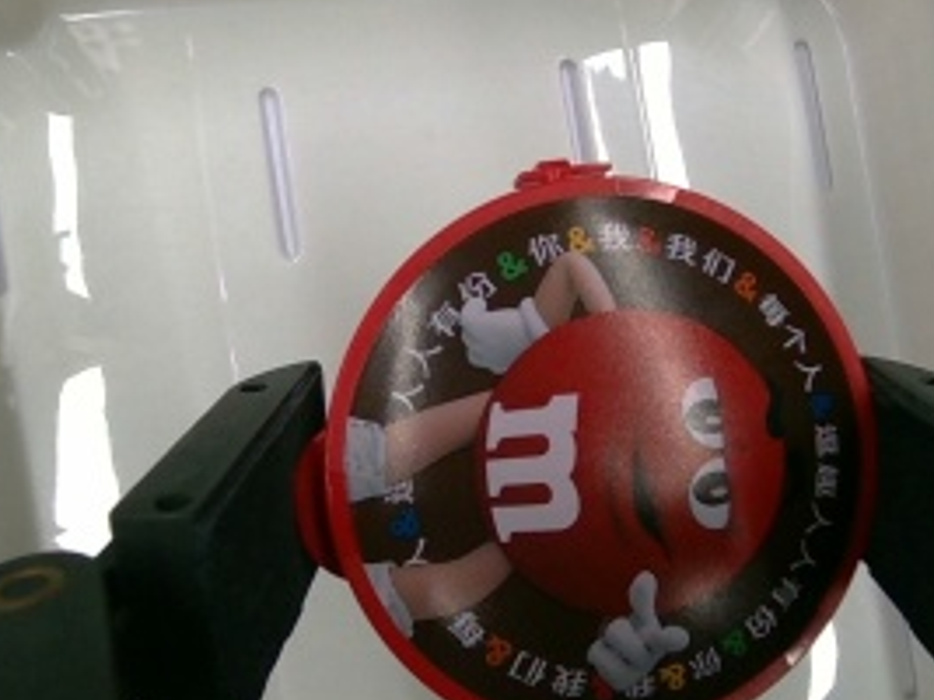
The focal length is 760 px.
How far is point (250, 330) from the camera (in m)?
0.155
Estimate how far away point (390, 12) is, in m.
0.162
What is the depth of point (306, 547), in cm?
8.8
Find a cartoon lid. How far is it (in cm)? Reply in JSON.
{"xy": [603, 460], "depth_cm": 8.1}
